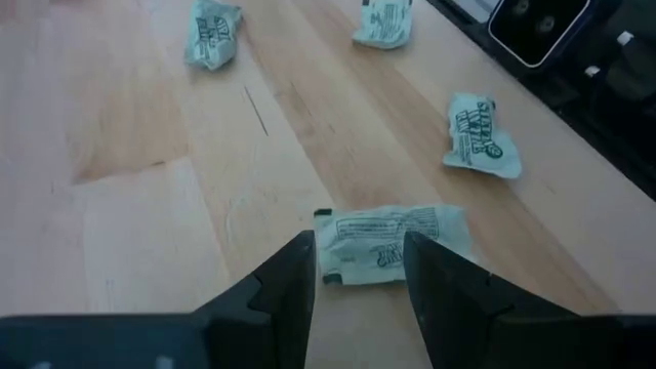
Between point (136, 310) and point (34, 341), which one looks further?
point (136, 310)

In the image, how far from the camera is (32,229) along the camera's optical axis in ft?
0.37

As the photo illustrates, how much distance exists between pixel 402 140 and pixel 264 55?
0.291 ft

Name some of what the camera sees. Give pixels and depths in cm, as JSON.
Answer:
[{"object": "packets", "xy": [387, 241], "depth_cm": 12.0}]

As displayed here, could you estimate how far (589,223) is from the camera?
5.59 inches

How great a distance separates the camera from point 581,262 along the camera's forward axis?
0.13 metres

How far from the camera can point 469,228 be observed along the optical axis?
134 mm

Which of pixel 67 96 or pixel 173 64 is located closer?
pixel 67 96

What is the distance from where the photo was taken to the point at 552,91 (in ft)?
0.61

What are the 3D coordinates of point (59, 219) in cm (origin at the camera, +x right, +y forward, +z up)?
(-9.6, 11.6, -1.1)

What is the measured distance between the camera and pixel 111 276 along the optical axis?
0.11 m

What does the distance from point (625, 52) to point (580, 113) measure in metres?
0.03

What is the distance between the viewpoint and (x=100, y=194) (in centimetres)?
12.3

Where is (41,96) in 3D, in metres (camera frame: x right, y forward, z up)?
(-0.129, 0.146, 0.040)

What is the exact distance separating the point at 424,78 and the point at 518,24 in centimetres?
5.9

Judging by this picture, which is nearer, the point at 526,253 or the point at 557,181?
the point at 526,253

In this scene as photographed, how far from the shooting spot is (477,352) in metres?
0.06

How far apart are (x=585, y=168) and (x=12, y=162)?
0.818 ft
